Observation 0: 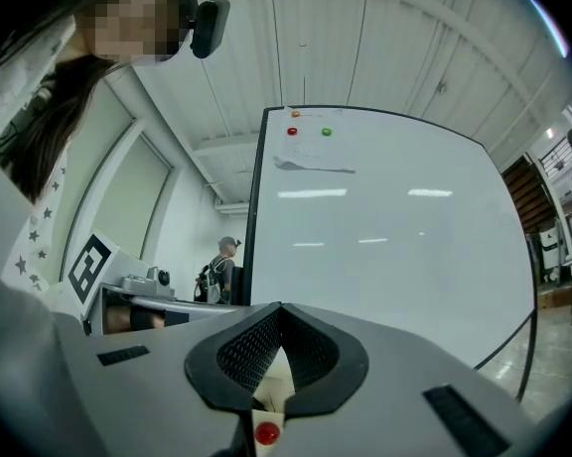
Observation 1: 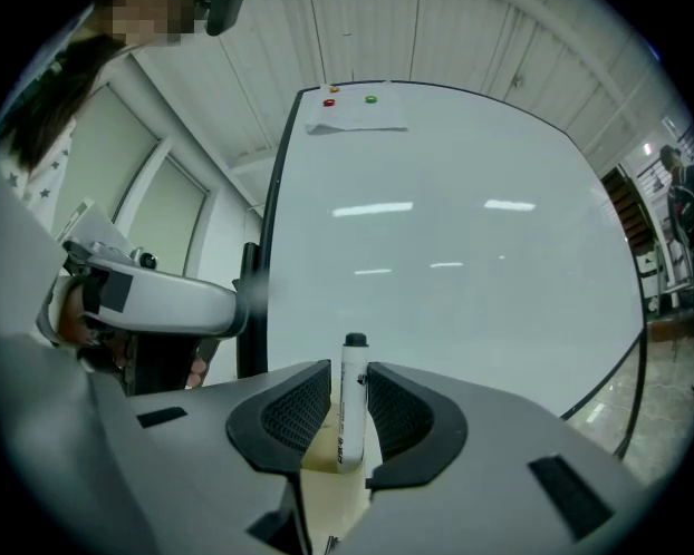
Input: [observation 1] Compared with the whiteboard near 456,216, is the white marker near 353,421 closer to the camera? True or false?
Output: true
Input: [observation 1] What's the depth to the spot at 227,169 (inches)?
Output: 58.4 inches
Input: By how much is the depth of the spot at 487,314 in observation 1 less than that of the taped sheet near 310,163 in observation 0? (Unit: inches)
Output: 6.8 inches
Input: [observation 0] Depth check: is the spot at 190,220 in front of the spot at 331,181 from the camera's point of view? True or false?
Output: false
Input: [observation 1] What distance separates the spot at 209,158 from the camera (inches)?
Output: 51.3 inches
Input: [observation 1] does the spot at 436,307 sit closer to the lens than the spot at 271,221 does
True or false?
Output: true
